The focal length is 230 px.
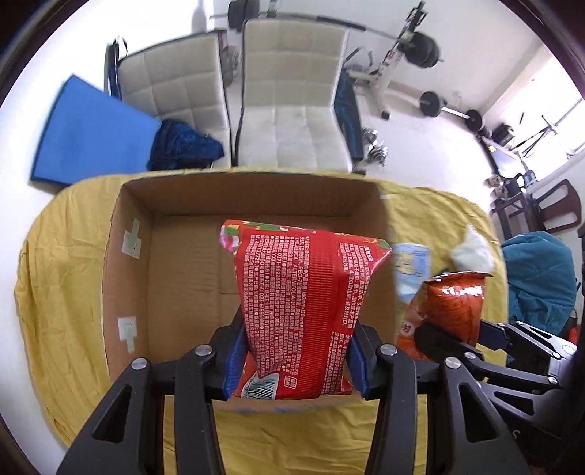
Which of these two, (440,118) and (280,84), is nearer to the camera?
(280,84)

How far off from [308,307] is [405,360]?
4.4 centimetres

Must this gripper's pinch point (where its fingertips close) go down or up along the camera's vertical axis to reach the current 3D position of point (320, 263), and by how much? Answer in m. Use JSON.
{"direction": "up", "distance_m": 0.029}

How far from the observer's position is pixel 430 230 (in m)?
0.374

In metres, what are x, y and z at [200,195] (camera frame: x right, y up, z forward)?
(-0.120, 0.067, 0.265)

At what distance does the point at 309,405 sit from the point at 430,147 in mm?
1968

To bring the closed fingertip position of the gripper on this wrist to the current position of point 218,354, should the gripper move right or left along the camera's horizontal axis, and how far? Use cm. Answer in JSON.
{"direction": "left", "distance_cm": 2.9}

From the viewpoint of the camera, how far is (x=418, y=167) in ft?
4.464

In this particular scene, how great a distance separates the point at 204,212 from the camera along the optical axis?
307 mm

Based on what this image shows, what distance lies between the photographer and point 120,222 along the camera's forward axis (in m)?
0.213

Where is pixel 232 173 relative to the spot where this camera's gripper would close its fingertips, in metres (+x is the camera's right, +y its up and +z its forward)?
(-0.067, 0.117, 0.101)

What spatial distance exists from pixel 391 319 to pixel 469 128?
2.886m

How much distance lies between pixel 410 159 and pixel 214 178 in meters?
1.563

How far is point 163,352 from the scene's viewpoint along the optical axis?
26.0cm

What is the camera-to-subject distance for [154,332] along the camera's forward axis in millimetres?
265

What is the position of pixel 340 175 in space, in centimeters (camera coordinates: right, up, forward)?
(5.4, 8.3, 24.5)

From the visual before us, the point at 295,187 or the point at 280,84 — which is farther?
the point at 280,84

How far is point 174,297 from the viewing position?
0.283 m

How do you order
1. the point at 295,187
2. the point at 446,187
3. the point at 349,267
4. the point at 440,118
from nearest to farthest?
the point at 349,267
the point at 295,187
the point at 446,187
the point at 440,118

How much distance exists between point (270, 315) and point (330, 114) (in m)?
0.963

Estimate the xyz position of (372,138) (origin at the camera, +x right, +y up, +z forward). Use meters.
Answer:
(0.507, 0.711, 1.268)

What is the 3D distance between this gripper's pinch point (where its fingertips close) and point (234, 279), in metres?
0.191

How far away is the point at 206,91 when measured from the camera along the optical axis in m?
0.572

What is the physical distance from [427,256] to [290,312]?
318 millimetres

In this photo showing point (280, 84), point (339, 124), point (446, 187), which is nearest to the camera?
point (280, 84)

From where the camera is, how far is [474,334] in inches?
4.40

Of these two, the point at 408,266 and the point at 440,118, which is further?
the point at 440,118
